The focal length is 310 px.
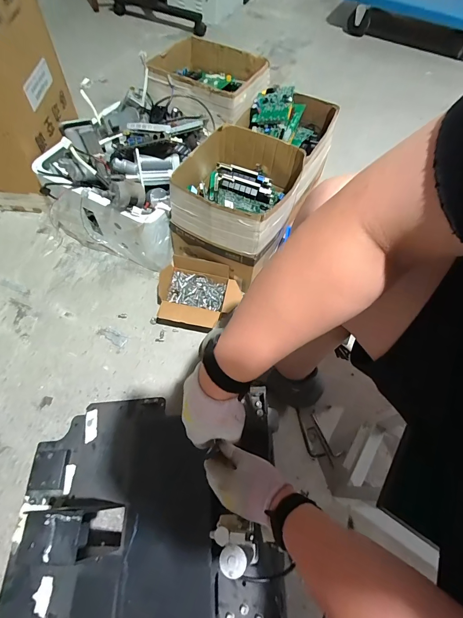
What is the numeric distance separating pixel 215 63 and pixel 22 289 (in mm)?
902

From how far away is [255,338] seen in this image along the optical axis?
314 mm

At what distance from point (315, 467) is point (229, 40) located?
196.9 centimetres

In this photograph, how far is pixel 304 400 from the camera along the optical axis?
0.72 m

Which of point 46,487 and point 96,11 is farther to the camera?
point 96,11

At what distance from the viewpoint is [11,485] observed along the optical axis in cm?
65.3

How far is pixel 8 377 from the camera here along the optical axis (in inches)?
29.76

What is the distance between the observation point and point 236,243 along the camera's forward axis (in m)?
0.74

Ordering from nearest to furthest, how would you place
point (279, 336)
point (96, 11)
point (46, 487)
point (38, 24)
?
1. point (279, 336)
2. point (46, 487)
3. point (38, 24)
4. point (96, 11)

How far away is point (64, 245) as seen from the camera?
95.3 centimetres

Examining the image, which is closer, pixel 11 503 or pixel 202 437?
pixel 202 437

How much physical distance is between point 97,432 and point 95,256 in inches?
20.78

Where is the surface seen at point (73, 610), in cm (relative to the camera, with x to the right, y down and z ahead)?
(-25.2, 47.9, 50.0)

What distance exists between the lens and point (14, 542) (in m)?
0.61

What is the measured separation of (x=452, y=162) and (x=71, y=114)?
3.804 feet

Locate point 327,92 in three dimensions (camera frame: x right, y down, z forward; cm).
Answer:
(42.7, -96.4, 140.4)

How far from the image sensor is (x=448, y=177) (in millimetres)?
191

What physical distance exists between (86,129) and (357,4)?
61.82 inches

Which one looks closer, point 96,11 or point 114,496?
point 114,496

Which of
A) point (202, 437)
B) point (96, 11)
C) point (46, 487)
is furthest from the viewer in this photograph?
point (96, 11)

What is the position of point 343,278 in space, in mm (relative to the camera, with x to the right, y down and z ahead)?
(92, -25, 257)

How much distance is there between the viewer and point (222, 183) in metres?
0.79

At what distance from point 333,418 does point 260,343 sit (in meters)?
0.53
